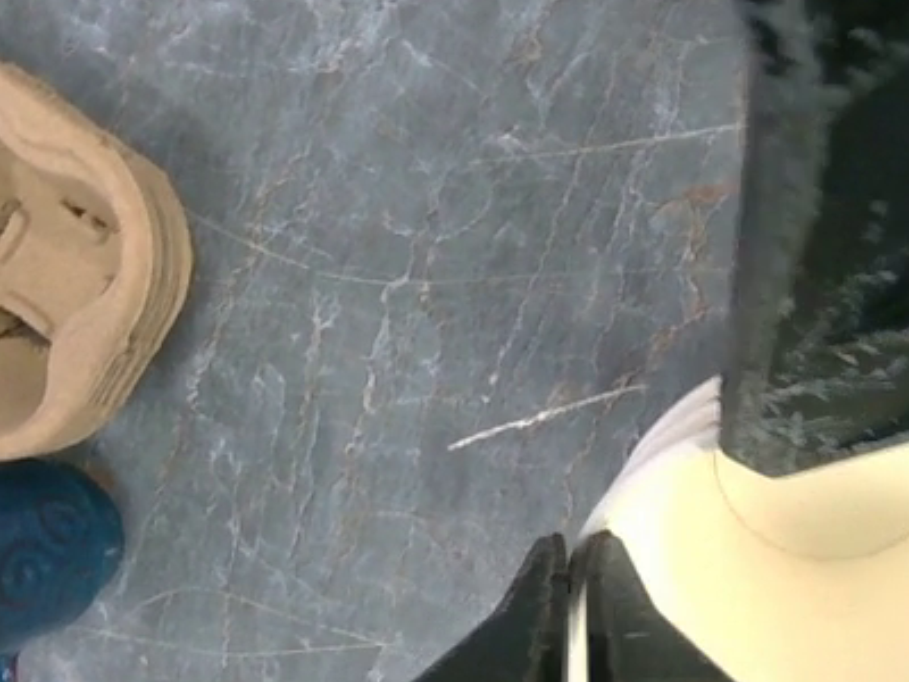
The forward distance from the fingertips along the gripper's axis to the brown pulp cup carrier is 157 mm.
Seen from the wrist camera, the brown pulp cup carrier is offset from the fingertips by 188 mm to the left.
